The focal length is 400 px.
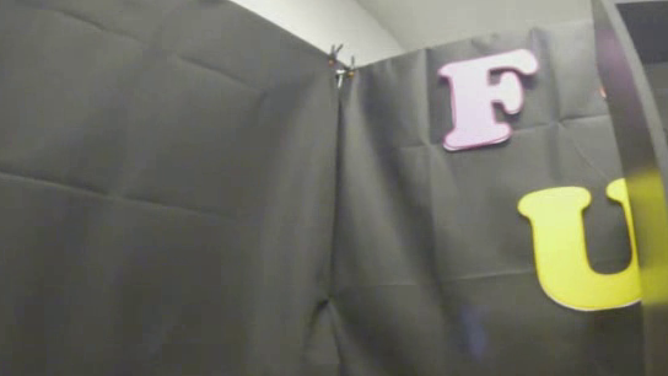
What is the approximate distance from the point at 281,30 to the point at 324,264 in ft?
2.89

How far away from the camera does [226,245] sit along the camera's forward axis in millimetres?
875

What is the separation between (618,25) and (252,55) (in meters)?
0.99

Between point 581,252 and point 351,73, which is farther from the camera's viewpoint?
point 351,73

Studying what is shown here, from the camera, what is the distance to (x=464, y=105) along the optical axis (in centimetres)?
107.1

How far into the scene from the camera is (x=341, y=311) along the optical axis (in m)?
1.04

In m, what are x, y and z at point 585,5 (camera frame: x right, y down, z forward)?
(1.523, -1.510, 2.016)

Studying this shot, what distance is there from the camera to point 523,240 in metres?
0.82

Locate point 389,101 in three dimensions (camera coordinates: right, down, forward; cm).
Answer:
(16.6, -31.8, 124.0)

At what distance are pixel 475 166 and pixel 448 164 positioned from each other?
0.08 meters

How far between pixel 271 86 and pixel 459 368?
101.9cm

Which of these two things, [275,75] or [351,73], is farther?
[351,73]

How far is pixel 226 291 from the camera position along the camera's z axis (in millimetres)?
826

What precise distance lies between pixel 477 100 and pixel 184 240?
86.5 cm

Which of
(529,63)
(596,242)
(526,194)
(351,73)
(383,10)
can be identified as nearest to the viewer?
(596,242)

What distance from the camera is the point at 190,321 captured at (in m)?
0.73

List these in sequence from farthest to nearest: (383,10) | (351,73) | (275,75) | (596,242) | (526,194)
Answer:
(383,10) > (351,73) > (275,75) > (526,194) > (596,242)

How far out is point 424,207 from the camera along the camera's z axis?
101.9 centimetres

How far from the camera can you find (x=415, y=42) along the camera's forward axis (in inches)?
113.30

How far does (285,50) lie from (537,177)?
915 millimetres

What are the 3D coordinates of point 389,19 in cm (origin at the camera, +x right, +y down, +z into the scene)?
(30.5, -142.1, 266.7)

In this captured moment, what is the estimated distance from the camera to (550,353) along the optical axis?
68.7 cm

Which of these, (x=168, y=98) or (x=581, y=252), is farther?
(x=168, y=98)
